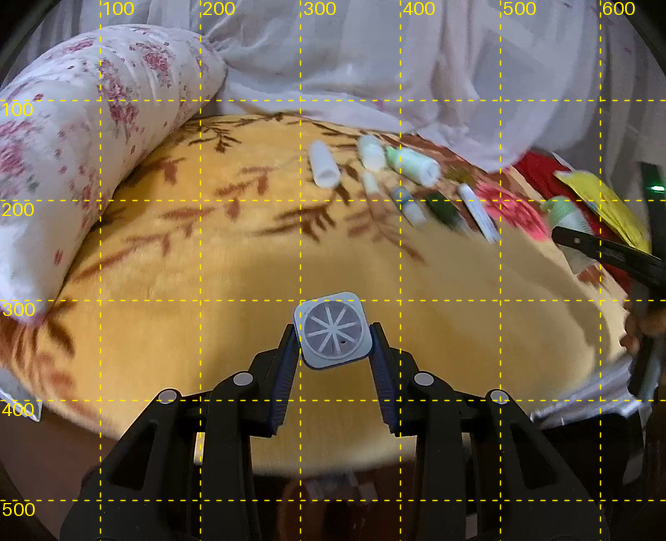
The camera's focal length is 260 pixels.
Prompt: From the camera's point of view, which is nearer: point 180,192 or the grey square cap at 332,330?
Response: The grey square cap at 332,330.

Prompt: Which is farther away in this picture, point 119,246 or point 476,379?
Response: Point 119,246.

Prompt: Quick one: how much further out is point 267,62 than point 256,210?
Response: 0.186 m.

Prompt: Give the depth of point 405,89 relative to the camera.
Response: 0.471 m.

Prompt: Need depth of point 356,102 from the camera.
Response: 0.525 m.

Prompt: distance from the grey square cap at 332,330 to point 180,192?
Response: 0.272 m.

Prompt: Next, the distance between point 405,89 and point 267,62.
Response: 0.332 m.

